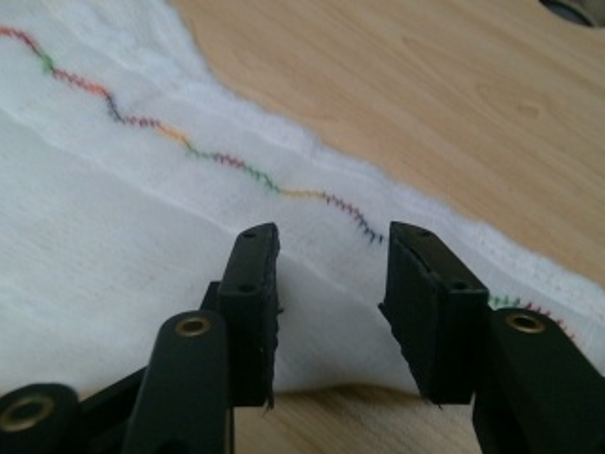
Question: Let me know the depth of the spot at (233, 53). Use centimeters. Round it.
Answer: 17 cm

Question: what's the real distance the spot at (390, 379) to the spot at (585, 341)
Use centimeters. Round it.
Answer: 5 cm

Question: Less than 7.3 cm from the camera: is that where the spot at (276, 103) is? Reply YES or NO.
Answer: NO

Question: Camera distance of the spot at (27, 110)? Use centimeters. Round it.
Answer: 14 cm

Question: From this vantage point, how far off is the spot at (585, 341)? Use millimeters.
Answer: 109 mm

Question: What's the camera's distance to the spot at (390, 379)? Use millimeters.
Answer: 111 mm

